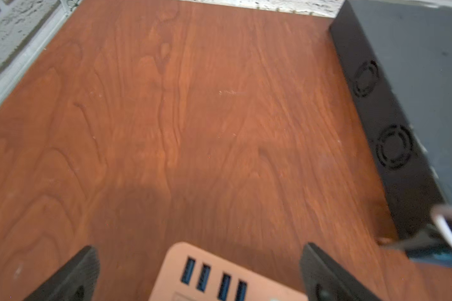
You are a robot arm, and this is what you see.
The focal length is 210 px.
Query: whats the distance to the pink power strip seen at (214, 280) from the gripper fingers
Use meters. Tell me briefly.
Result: Close to 0.036 metres.
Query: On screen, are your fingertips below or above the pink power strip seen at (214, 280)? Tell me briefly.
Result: In the picture, the fingertips are above the pink power strip seen at (214, 280).
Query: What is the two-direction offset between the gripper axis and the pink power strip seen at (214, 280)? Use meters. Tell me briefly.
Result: Go 0.007 metres to the right and 0.035 metres down.
